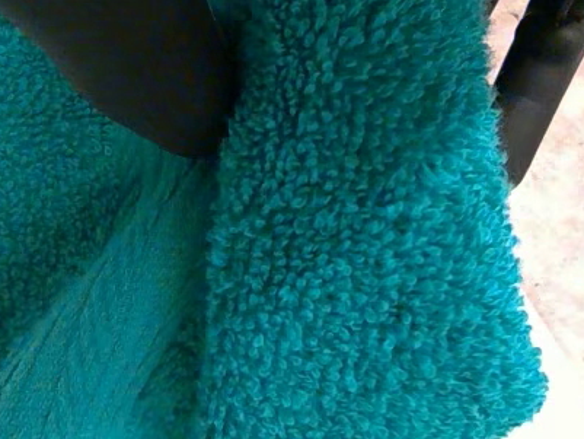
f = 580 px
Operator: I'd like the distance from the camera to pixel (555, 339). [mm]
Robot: Roughly 648 mm
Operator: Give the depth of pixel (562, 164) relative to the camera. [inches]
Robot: Roughly 23.7 in
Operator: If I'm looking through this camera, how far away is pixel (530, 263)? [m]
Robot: Roughly 0.648 m
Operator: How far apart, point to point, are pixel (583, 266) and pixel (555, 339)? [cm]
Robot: Roughly 9.3 cm
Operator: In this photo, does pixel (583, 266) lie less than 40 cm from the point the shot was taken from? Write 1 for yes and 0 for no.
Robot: 0
